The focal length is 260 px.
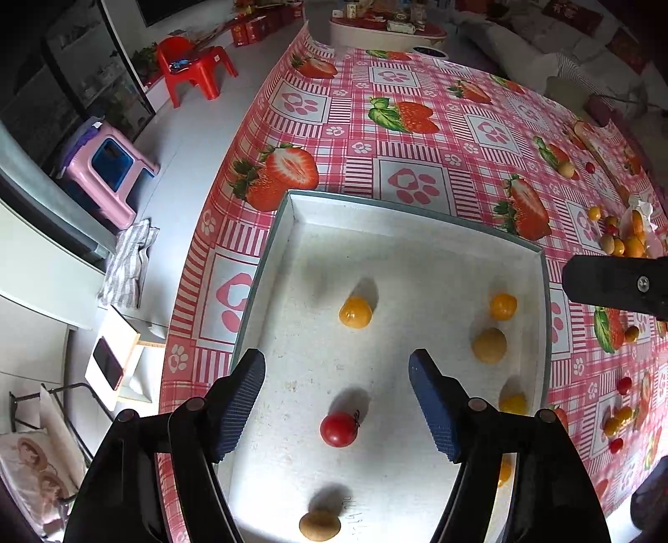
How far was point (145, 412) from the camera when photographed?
646 millimetres

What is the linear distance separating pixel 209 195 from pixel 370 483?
0.738ft

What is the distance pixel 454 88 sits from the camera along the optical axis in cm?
28.9

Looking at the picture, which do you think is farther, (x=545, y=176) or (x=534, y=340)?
(x=545, y=176)

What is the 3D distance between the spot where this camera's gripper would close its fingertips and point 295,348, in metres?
0.048

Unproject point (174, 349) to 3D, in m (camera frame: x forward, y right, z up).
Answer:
(0.132, -0.099, -0.040)

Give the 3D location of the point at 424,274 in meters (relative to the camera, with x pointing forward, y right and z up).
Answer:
(0.187, 0.067, 0.008)

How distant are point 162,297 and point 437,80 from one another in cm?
100.9

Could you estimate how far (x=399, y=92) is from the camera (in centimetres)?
27.9

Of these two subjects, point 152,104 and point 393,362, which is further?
point 152,104

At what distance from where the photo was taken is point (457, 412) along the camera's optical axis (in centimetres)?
7.0

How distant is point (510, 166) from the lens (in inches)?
9.01

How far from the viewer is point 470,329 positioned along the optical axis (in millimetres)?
172

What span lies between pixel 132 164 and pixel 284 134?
3.745ft

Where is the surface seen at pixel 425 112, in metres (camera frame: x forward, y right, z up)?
(0.262, 0.114, 0.222)

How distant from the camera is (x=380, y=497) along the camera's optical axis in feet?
0.433

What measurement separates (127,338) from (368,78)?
80.9 centimetres

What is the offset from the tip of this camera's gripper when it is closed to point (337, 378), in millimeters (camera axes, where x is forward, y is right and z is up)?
(32, 1, -26)

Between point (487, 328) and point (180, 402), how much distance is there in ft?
0.737

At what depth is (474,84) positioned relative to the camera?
0.981 ft

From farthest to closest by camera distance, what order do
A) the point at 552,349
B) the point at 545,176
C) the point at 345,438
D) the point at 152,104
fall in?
the point at 152,104 → the point at 545,176 → the point at 552,349 → the point at 345,438

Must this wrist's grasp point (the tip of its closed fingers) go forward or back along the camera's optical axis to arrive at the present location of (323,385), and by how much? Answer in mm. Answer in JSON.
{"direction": "forward", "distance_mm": 30}

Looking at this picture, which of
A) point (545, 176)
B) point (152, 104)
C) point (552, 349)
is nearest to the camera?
point (552, 349)

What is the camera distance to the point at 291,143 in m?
0.233

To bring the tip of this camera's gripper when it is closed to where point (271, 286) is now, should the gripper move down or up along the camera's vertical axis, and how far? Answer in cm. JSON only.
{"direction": "up", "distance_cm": 3.4}

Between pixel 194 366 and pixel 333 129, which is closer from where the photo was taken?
pixel 194 366
